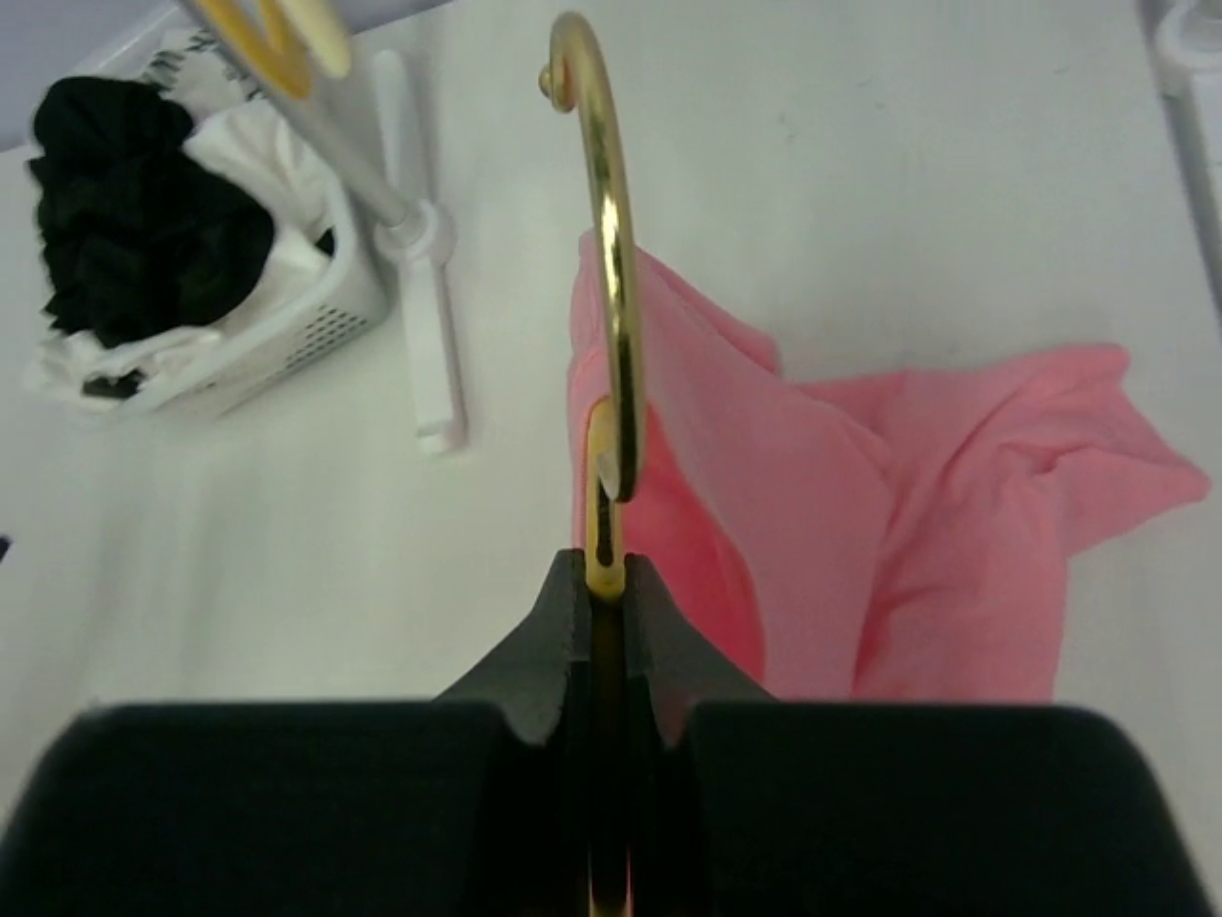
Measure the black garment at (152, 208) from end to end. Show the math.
Real span ≈ 17.2 cm
Edges: (138, 85), (167, 329)
Span in the image = √((167 − 138)² + (329 − 85)²) = 246 px
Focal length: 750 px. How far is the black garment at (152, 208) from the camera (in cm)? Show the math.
Distance = focal length × real span / span in the image = 750 × 17.2 / 246 = 52.4 cm
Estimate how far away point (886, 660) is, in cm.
42.0
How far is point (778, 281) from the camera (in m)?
0.506
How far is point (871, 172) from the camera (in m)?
0.504
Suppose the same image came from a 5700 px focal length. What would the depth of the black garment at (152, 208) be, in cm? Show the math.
Distance = focal length × real span / span in the image = 5700 × 17.2 / 246 = 398.5 cm
